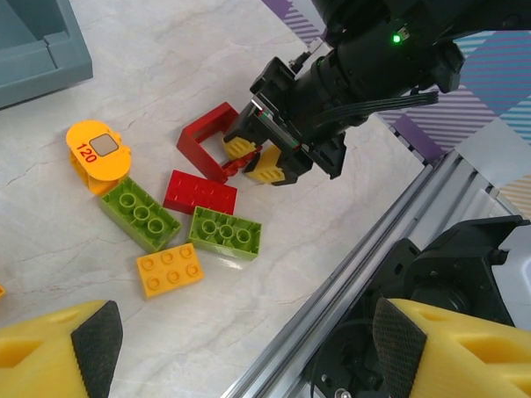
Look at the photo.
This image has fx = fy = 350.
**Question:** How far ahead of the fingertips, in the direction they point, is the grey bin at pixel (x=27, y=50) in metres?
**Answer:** 0.230 m.

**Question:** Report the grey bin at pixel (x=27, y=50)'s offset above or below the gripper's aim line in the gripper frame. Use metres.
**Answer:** Just 0.051 m up.

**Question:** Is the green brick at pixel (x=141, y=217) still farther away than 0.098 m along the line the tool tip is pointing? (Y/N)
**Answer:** Y

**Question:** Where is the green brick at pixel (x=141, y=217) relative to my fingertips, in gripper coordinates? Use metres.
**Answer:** You'd move 0.089 m to the left, 0.079 m down and 0.186 m forward.

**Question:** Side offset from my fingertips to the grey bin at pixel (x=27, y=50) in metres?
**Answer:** It's 0.176 m to the left.

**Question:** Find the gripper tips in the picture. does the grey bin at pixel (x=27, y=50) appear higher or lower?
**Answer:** In the picture, the grey bin at pixel (x=27, y=50) appears higher than the gripper tips.

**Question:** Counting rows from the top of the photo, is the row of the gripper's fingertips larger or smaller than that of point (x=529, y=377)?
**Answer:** The row number is smaller for the gripper's fingertips.

